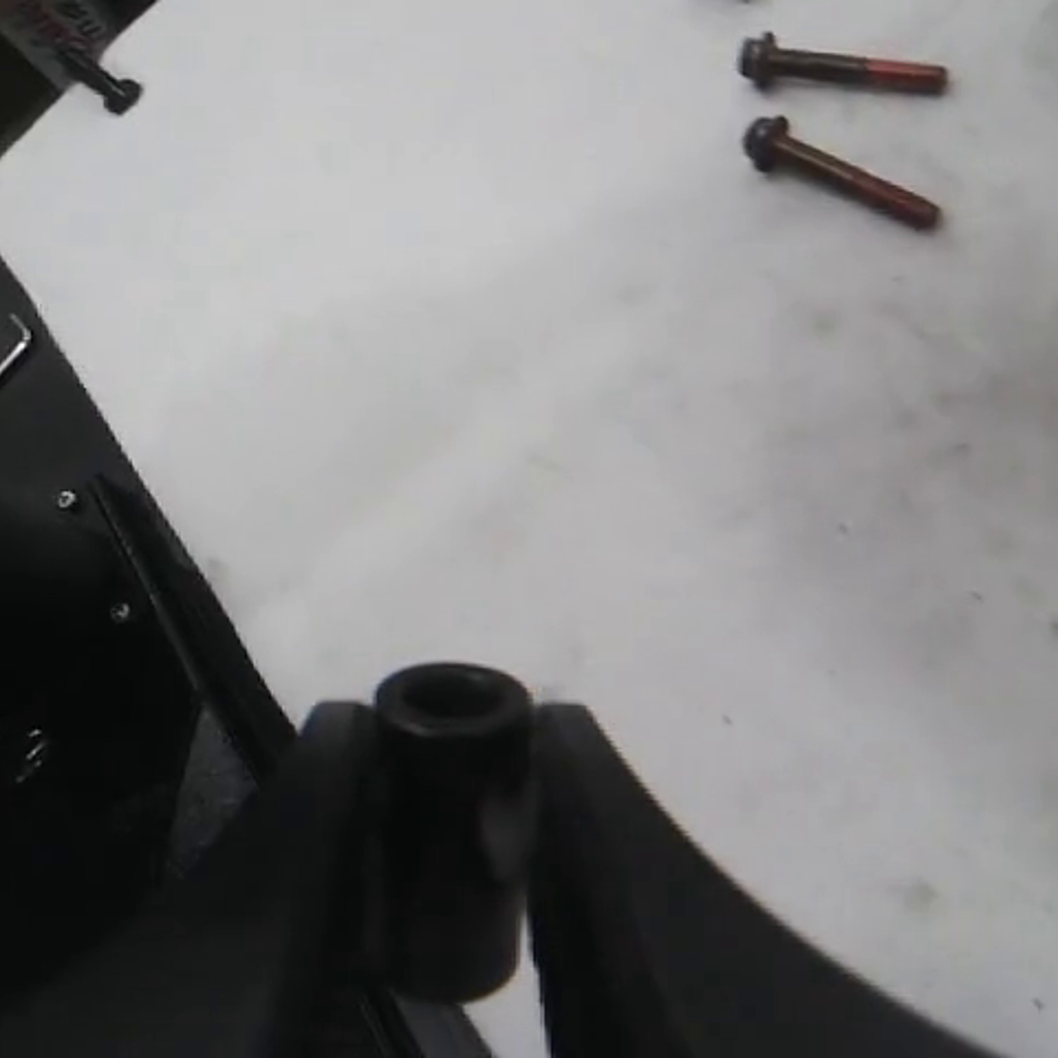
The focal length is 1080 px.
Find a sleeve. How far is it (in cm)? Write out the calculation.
Pixel: (452, 847)
Edges: (455, 664), (455, 1001)
Span in the image = 1001 - 664 = 337 px
True span ~ 3.4 cm
Distance from the camera = focal length * true span / span in the image = 1080 * 3.4 / 337 = 10.9 cm
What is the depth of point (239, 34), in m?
0.597
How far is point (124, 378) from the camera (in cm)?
52.0
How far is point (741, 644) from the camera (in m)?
0.334
